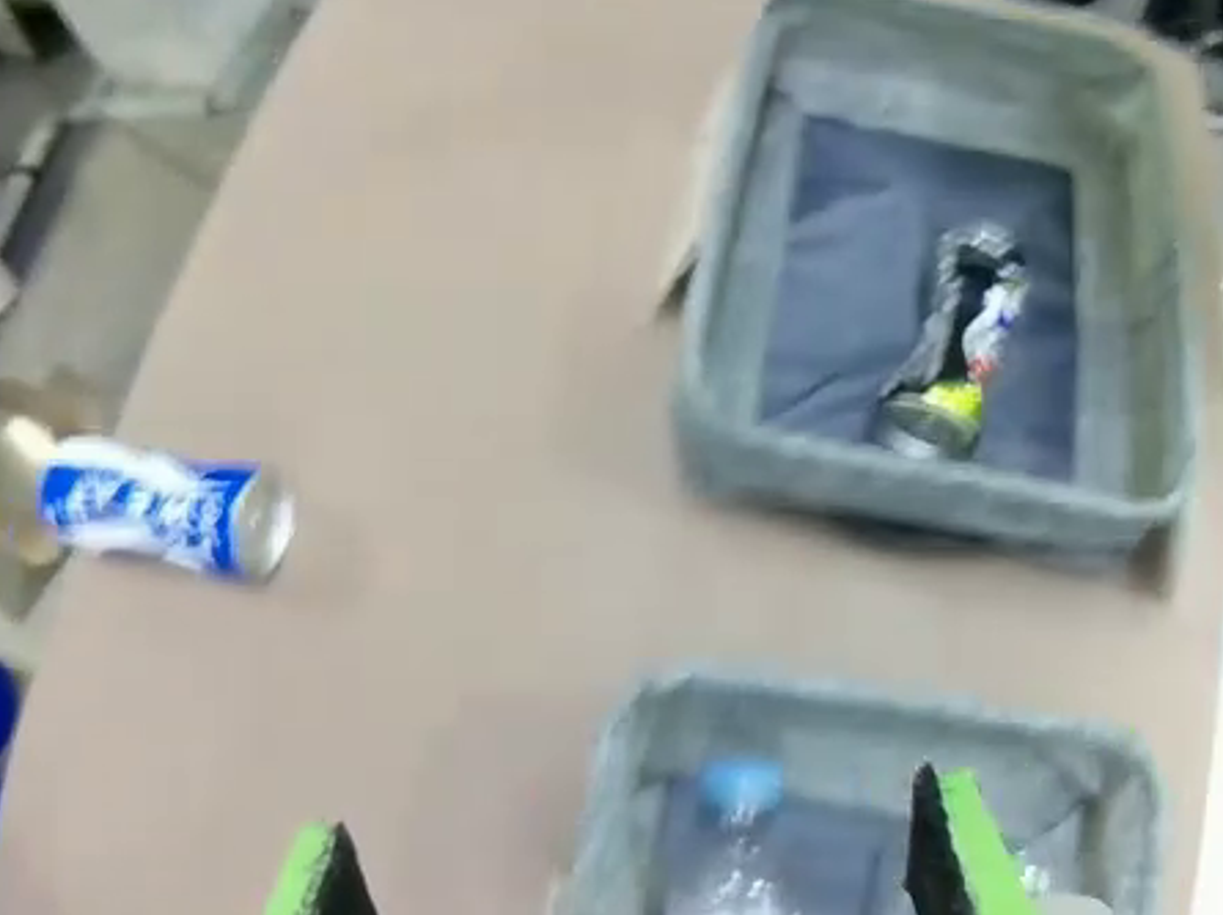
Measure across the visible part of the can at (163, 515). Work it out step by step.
True span ≈ 4.8 cm
Edges: (157, 556), (174, 458)
Span in pixels = √((174 - 157)² + (556 - 458)²) = 99 px
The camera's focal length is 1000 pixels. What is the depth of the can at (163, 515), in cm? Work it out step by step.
Distance = focal length × true span / span in pixels = 1000 × 4.8 / 99 = 48.5 cm
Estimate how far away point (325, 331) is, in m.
0.52
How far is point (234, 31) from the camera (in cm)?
171.9
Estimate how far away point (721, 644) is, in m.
0.45
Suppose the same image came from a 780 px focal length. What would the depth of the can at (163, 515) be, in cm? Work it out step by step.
Distance = focal length × true span / span in pixels = 780 × 4.8 / 99 = 37.8 cm
